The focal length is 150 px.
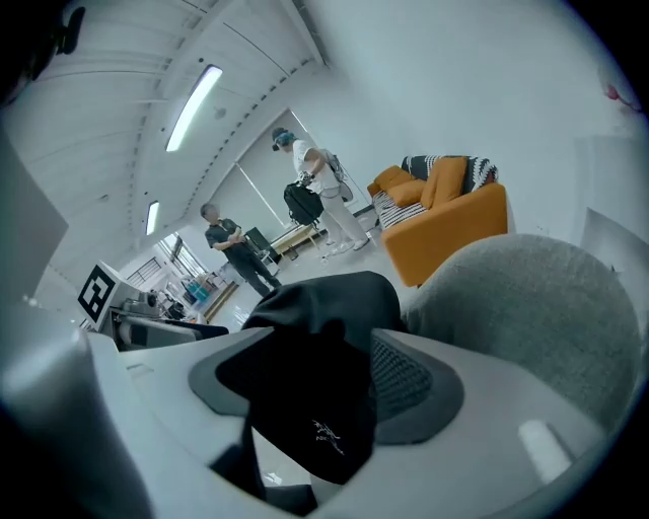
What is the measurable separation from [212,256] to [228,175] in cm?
296.7

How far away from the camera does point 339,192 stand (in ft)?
5.345

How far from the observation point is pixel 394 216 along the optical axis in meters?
1.145

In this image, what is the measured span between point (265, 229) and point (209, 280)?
3.322 metres

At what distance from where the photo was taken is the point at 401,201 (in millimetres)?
1134

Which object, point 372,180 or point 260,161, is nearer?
point 372,180

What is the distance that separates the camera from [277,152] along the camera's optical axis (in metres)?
2.728

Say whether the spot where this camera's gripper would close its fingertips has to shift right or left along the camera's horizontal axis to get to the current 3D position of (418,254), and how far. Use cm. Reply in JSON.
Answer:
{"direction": "right", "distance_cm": 49.8}

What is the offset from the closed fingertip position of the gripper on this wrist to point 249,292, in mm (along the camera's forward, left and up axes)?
(3016, 1559, -745)

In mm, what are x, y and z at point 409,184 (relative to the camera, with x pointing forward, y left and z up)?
(1219, -793, 645)

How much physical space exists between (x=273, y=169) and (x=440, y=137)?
3.077 meters

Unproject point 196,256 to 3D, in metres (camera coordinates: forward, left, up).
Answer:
(5.021, 4.897, -0.045)

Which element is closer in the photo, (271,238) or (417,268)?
(417,268)

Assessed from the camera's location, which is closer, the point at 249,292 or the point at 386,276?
the point at 386,276

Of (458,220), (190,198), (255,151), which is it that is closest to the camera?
(458,220)

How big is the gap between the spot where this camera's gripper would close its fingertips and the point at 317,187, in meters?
1.630

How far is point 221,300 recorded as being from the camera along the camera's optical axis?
3819mm

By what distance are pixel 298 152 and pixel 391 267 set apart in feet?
4.606

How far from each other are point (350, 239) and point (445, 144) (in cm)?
165.6

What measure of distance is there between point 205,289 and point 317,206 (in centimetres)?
607.6

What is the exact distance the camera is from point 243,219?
151.03 inches

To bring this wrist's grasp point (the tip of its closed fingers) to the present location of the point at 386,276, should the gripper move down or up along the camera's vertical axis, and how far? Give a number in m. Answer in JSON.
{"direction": "down", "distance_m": 0.123}

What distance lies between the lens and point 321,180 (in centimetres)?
150.8

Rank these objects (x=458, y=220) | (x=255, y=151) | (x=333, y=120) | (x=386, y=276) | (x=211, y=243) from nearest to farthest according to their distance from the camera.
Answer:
(x=458, y=220), (x=386, y=276), (x=211, y=243), (x=333, y=120), (x=255, y=151)

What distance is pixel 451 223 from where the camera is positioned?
58.4 centimetres

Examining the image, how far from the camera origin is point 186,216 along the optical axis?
154.45 inches

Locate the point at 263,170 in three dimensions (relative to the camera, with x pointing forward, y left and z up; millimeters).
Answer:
(3021, 1296, 1876)
